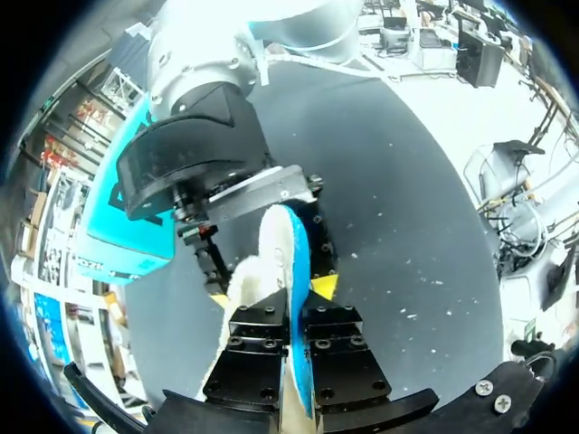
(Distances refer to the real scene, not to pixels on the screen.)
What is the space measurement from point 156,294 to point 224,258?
0.548ft

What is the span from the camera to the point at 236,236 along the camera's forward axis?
0.207m

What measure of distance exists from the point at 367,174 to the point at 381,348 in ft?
0.540

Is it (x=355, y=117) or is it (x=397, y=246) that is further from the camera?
(x=355, y=117)

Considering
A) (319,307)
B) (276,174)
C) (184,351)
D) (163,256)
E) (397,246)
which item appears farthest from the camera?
(163,256)

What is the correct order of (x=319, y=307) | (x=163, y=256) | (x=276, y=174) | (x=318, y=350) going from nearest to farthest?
(x=318, y=350) → (x=319, y=307) → (x=276, y=174) → (x=163, y=256)

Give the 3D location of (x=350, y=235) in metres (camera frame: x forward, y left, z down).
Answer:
(0.166, -0.049, 0.012)

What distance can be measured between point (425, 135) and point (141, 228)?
0.393 meters

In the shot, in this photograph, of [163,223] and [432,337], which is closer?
[432,337]

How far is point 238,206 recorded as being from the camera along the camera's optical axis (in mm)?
118

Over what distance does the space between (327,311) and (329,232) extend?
98 mm

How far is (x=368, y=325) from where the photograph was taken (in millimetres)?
136

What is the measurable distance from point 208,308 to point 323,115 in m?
0.282

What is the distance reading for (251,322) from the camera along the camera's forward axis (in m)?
0.074

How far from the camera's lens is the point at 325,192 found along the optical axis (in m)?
0.187

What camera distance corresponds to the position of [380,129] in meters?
0.189

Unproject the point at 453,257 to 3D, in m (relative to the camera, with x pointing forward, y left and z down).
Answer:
(0.125, -0.141, 0.031)

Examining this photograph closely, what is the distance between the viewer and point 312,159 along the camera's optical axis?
0.672 feet

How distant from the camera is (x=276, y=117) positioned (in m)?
0.251

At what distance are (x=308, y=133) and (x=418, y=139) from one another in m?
0.133

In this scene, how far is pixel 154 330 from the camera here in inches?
8.52

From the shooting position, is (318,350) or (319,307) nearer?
(318,350)

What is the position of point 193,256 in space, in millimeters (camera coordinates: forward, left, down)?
(223, 134, 44)
